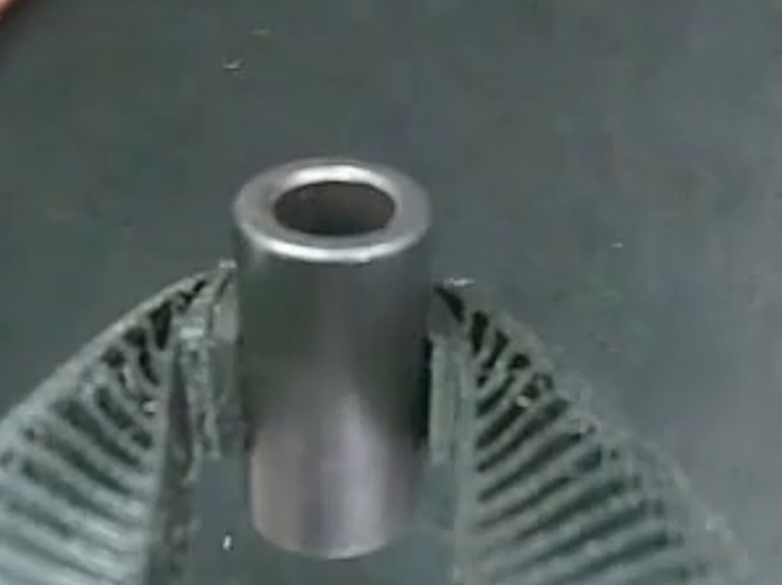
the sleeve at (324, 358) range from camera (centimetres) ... 11.5
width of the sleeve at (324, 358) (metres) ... 0.019
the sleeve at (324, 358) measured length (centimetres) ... 4.2
